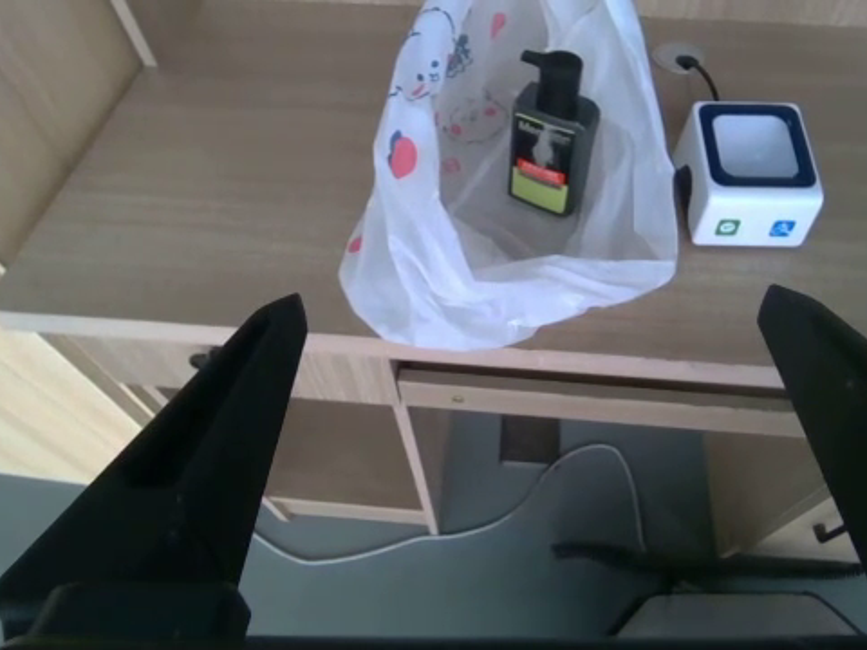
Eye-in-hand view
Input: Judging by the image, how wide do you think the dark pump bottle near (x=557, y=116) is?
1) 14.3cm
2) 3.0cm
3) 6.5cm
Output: 3
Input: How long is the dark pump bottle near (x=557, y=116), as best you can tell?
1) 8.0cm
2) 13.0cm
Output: 2
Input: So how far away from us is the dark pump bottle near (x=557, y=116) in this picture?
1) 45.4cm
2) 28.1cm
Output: 1
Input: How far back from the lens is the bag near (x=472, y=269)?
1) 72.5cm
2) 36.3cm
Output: 2
